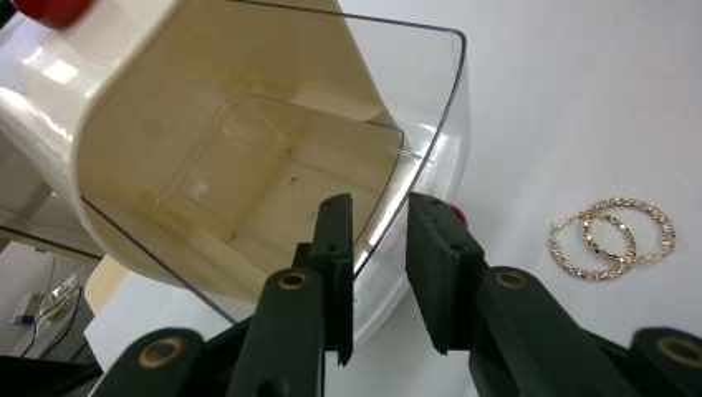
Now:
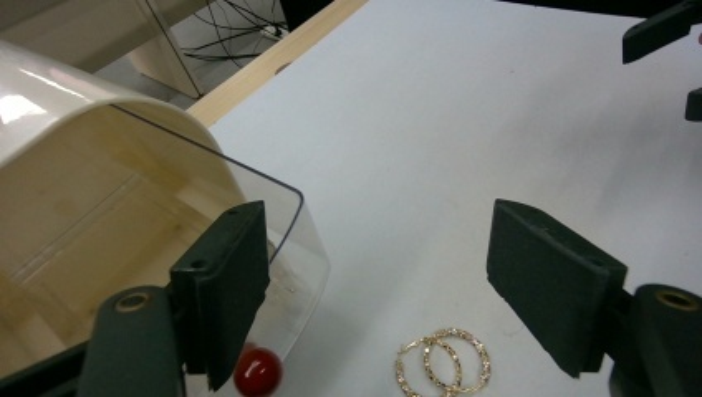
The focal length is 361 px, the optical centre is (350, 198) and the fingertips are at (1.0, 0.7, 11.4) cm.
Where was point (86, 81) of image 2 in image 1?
out of view
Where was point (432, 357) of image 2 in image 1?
[594, 231]
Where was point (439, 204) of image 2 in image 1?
[571, 70]
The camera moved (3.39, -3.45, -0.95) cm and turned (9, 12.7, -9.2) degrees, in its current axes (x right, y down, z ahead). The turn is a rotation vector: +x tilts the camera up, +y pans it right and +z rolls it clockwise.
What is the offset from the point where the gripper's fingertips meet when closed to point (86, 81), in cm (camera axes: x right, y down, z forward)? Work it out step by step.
Same point in image 1: out of view, so can't triangulate
Depth by eye ≈ 13.7 cm
Right of the camera = (x − centre x) × depth ÷ focal length = (86 − 350) × 13.7 ÷ 361 = -10.0 cm
Down from the camera = (y − centre y) × depth ÷ focal length = (81 − 198) × 13.7 ÷ 361 = -4.4 cm
From the fingertips = (right, down, depth) − fingertips = (-10.0, -4.4, 13.7) − (1.0, 0.7, 11.4) = (-11.0, -5.1, 2.3) cm
Between the fingers? no
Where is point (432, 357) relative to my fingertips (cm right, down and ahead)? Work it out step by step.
Same point in image 1: (594, 231)
Lens distortion: small
With the camera's turn undone = (594, 231) rotated by (-9, -12.7, 9.2) degrees = (485, 312)
Shift in x = 485 − 432 = 53 px
Pixels from centre = 485 − 350 = 135 px
Depth = (focal length × move right − pixels from centre × move ahead) ÷ shift = (361 × 3.39 − 135 × (-0.95)) ÷ 53 = (1223.79 − (-128.25)) ÷ 53 = 1352.04 ÷ 53 = 25.5 cm
Right of the camera = (x − centre x) × depth ÷ focal length = (432 − 350) × 25.5 ÷ 361 = 5.8 cm
Down from the camera = (y − centre y) × depth ÷ focal length = (357 − 198) × 25.5 ÷ 361 = 11.2 cm
From the fingertips = (right, down, depth) − fingertips = (5.8, 11.2, 25.5) − (1.0, 0.7, 11.4) = (4.8, 10.5, 14.1) cm
Between the fingers? no
